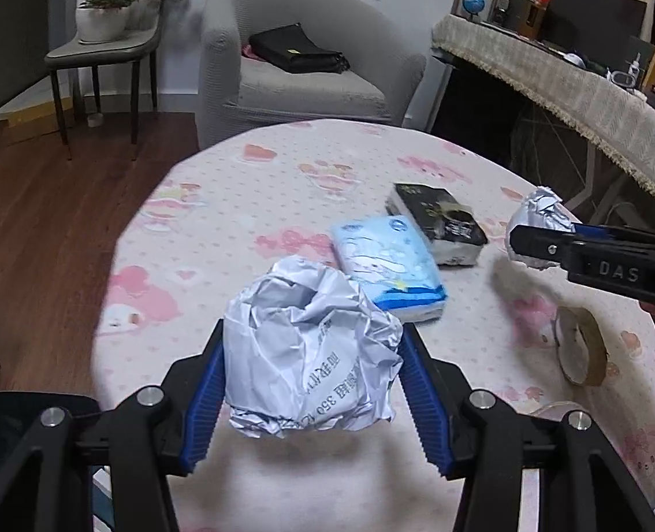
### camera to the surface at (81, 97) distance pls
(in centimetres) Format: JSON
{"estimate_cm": 127.7}

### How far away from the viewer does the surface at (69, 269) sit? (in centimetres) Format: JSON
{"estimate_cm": 75.5}

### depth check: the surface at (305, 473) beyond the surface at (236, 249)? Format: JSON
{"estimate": false}

